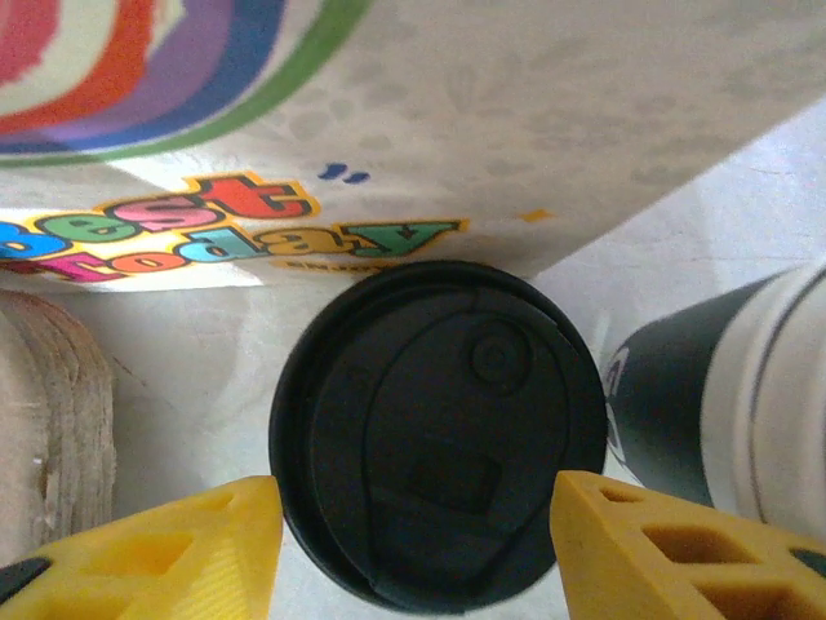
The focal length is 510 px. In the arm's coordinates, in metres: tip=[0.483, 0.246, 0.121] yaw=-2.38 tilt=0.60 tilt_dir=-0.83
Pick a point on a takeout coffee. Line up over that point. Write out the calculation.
Takeout coffee: pixel (438, 426)
Going straight down, the gripper lands at: (414, 483)
Error right in the image ≈ 0.005 m
Error up in the image ≈ 0.011 m
Image right, in the arm's axes = (cos(yaw), sin(yaw)) = (cos(-2.38), sin(-2.38)) = (-0.724, -0.690)
Image up, in the arm's axes = (-sin(yaw), cos(yaw)) = (0.690, -0.724)
Move = error right × image right + error up × image up = 0.005 × (-0.724, -0.690) + 0.011 × (0.690, -0.724) = (0.004, -0.011) m
Goal = tip + move = (0.483, 0.246) + (0.004, -0.011) = (0.487, 0.235) m
Length of the move = √(0.004² + (-0.011)²) = 0.012 m
Lined up before the move (within 0.02 m)? 0.012 < 0.02, so yes
